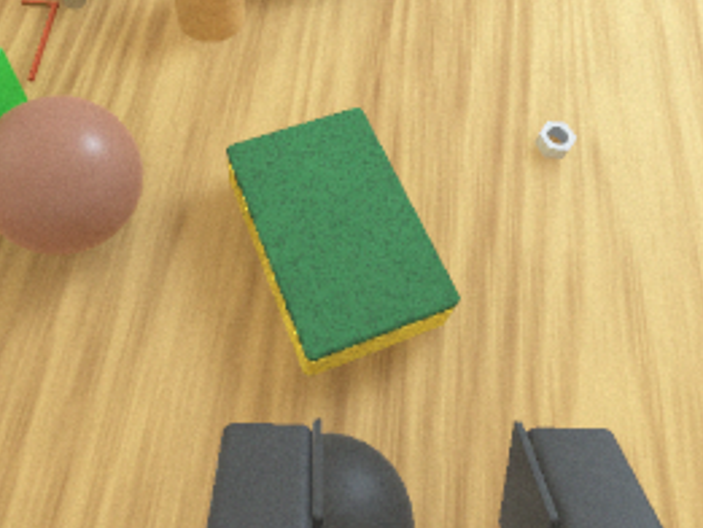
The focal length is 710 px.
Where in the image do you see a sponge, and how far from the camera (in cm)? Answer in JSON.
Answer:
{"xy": [338, 241], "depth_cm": 29.4}

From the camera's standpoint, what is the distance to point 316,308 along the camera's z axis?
281 millimetres

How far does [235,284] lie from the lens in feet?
1.026

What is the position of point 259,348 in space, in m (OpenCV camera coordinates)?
(-0.039, 0.035, 0.303)

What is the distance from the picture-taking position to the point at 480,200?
1.123 ft

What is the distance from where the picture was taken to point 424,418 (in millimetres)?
299

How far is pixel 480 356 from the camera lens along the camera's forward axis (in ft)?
1.024

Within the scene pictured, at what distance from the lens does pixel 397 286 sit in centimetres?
28.9

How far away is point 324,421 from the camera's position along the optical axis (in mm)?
294

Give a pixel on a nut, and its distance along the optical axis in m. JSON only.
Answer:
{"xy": [556, 133], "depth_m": 0.359}

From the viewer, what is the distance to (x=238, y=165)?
0.303 m
